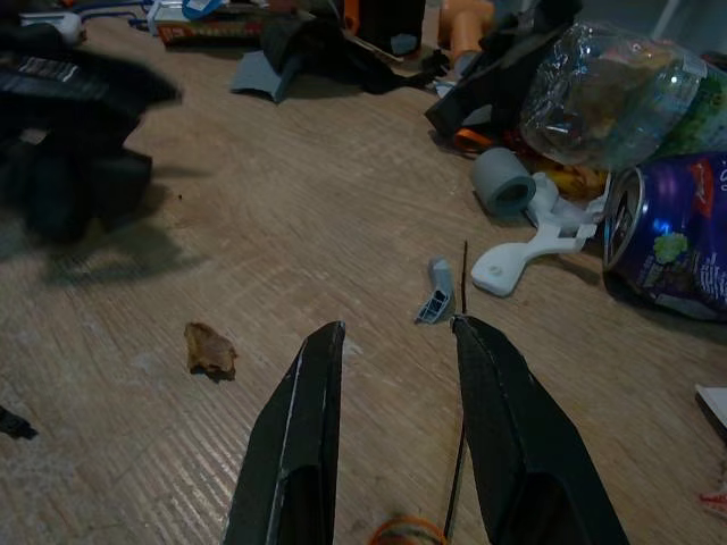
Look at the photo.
### What's the 3D distance the thin black stick at (462, 281) to pixel (725, 350)? Use a full sentence.
From the thin black stick at (462, 281) to pixel (725, 350) it is 118mm.

### Pixel (518, 53) or the thin black stick at (462, 281), which one's closer? Use a full sentence.
Depth-wise, of the thin black stick at (462, 281) and pixel (518, 53), the nearer is the thin black stick at (462, 281).

### What depth would a depth sensor at the camera report for pixel (617, 174)? Use a full sentence.
The estimated depth of pixel (617, 174) from the camera is 242mm.

### the depth at pixel (354, 284)? Use a full sentence.
The distance from the camera to pixel (354, 284) is 236mm.

### Please determine how far apart pixel (354, 284) and pixel (175, 376) are. Use a full sentence.
distance from pixel (354, 284) to pixel (175, 376) is roughly 94mm

### distance camera pixel (593, 149)
Use a full sentence.
In camera coordinates, pixel (593, 149) has a depth of 236mm.

### Figure out whether pixel (59, 521) or pixel (725, 350) is nearer the camera. Use a full sentence.
For pixel (725, 350) versus pixel (59, 521), closer to the camera is pixel (59, 521).

